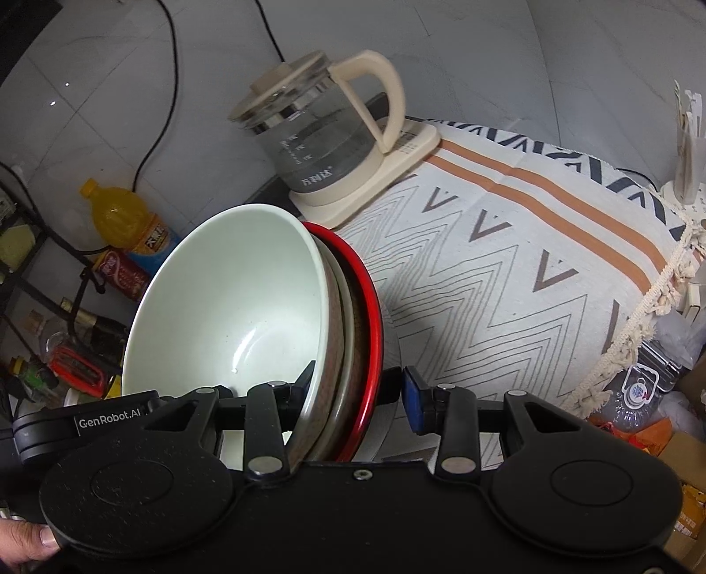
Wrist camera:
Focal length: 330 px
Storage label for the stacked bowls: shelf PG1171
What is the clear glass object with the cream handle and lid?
A glass electric kettle

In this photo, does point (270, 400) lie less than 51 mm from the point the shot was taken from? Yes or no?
No.

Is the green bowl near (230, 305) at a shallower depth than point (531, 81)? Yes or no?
Yes.

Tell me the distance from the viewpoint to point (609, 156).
700 mm.

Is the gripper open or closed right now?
It is partly open, with its jaws around the rims of the stacked bowls.

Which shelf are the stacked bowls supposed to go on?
They should go on shelf PG1171.

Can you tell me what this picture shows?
A black gripper holds a stack of bowls beside a table with a patterned cloth and a glass kettle on it, with bottles and other household items around.

